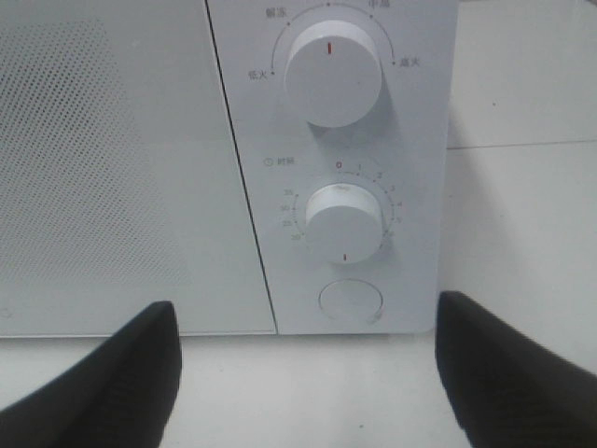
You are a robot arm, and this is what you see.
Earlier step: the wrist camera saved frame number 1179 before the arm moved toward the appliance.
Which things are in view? Microwave, two knobs, round button, gripper fingers, white surface
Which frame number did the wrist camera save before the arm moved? The wrist camera saved frame number 1179.
Hey, which is nearer the camera, the power knob at (333, 70) or the timer knob at (344, 222)? the power knob
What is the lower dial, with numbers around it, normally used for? It is used to set how long the appliance runs.
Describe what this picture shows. Two dark gripper fingers point toward the front of a white microwave with two round dials and a round button below them.
